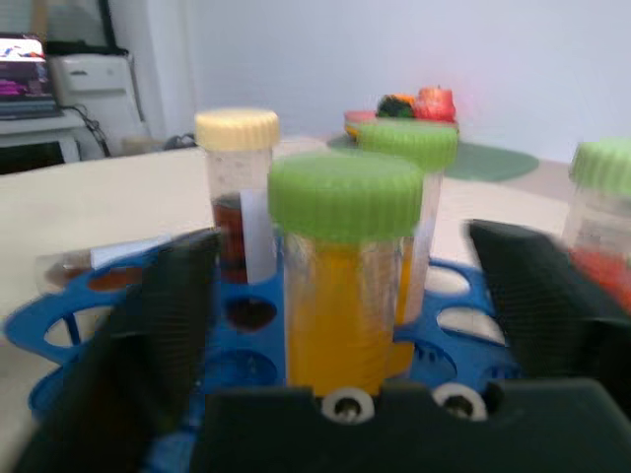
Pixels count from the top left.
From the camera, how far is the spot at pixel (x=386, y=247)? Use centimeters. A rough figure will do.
~8 cm.
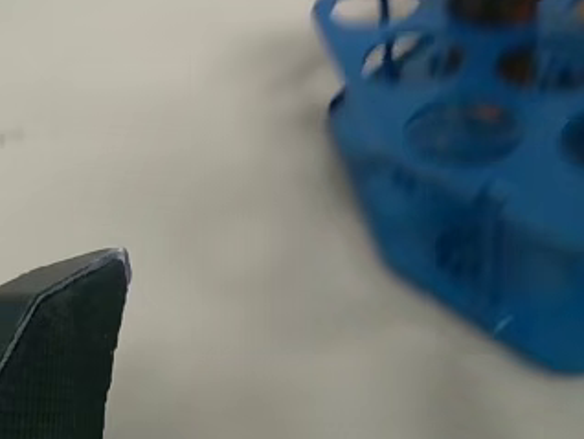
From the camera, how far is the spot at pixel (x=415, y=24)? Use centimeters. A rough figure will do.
~20 cm.
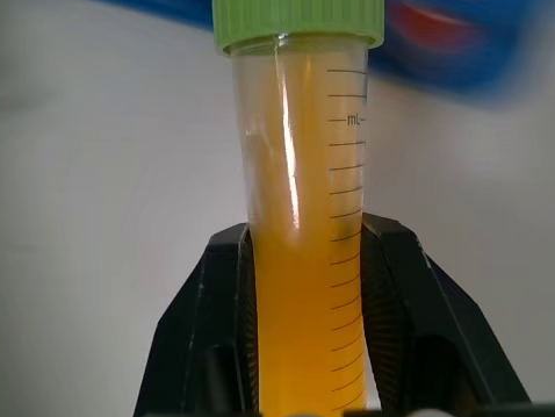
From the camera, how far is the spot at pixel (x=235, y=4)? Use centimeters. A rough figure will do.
~8 cm.
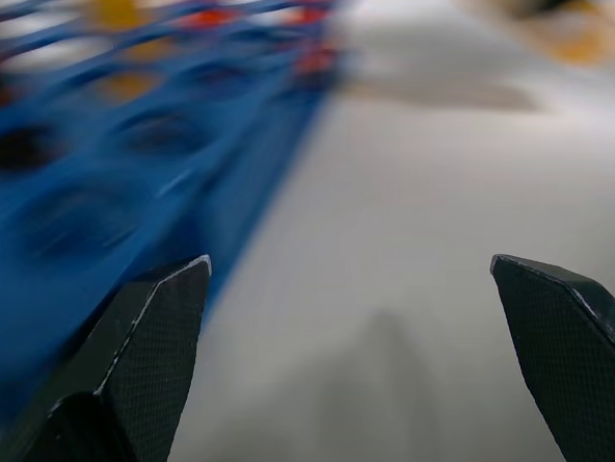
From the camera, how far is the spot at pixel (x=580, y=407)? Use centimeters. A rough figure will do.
~7 cm.
